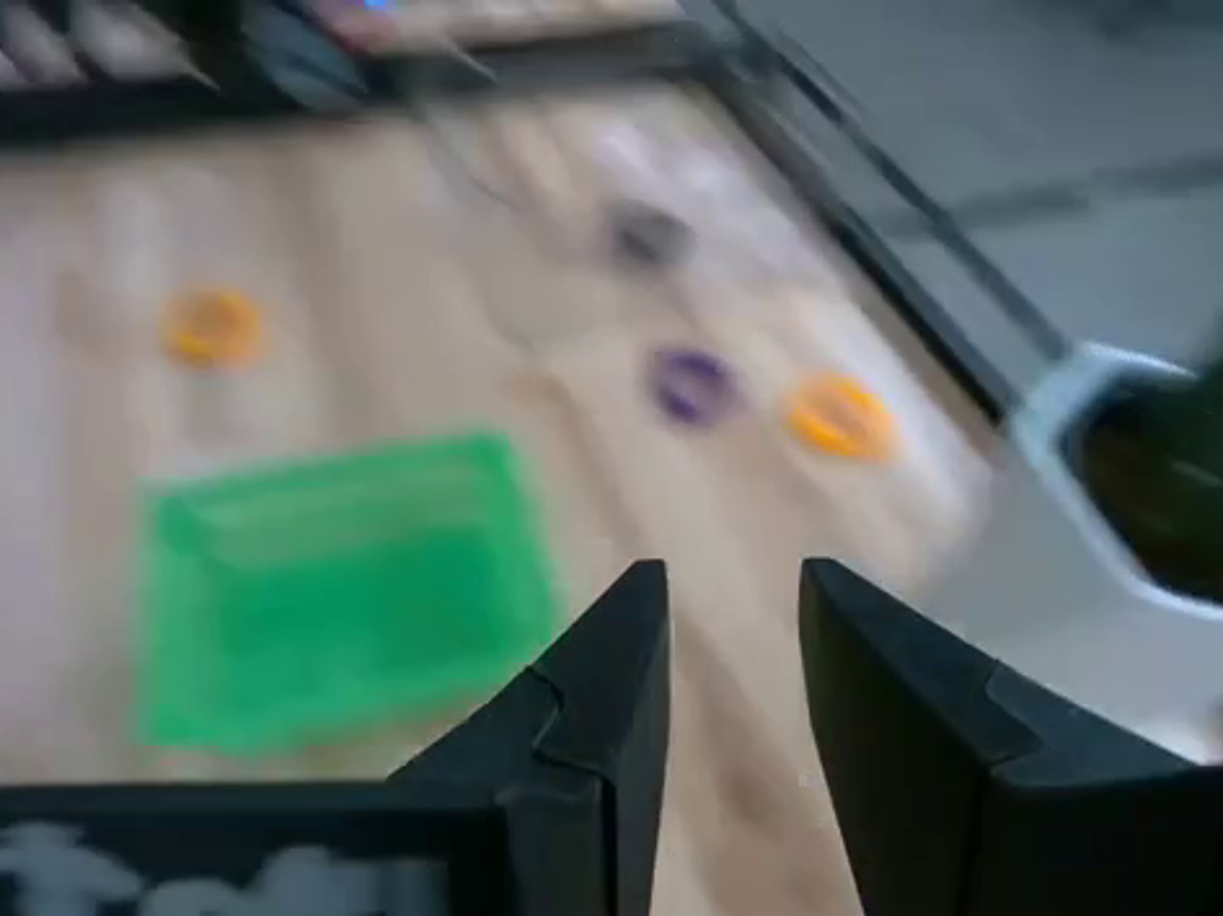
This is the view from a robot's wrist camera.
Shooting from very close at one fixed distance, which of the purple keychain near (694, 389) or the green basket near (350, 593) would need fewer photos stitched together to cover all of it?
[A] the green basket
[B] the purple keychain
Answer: [B] the purple keychain
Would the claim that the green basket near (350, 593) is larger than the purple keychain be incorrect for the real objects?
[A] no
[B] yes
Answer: [A] no
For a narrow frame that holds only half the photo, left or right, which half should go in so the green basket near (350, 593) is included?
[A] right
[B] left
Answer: [B] left
